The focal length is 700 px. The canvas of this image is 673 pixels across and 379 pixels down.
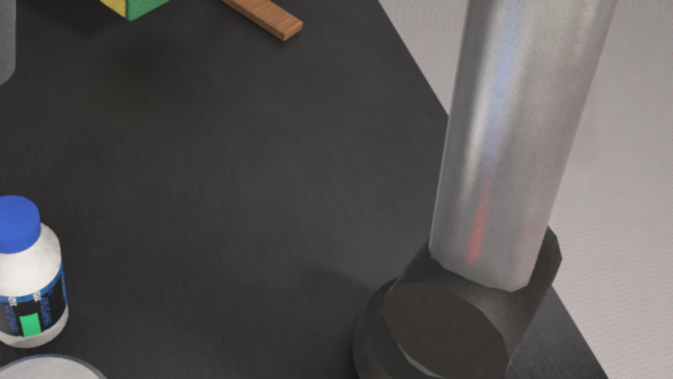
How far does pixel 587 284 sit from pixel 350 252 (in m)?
1.428

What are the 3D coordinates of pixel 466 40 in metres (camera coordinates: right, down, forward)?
(0.057, -0.065, 0.304)

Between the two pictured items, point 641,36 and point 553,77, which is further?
point 641,36

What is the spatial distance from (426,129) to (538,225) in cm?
31.1

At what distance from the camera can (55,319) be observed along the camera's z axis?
43.7 cm

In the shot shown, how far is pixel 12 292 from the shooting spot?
1.284 ft

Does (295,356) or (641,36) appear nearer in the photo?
(295,356)

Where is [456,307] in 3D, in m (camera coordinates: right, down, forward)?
(0.065, 0.064, 0.379)

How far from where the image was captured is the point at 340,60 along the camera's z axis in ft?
2.271

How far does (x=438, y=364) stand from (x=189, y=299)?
0.182m

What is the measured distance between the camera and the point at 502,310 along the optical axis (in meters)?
0.378

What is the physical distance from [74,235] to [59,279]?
3.52 inches

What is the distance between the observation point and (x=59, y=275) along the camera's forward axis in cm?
41.6

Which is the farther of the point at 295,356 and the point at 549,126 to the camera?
the point at 295,356

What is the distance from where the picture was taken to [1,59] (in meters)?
0.417

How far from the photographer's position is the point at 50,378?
0.400 m

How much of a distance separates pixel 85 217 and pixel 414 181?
273 millimetres

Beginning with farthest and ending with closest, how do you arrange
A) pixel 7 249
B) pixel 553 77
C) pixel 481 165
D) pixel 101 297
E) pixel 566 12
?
1. pixel 101 297
2. pixel 7 249
3. pixel 481 165
4. pixel 553 77
5. pixel 566 12

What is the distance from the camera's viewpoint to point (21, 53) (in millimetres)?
601

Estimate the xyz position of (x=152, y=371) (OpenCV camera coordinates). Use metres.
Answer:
(-0.119, 0.118, 0.453)

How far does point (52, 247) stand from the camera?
40.0 cm

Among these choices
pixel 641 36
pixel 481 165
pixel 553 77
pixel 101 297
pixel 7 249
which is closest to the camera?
pixel 553 77

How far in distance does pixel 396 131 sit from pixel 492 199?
0.314 metres
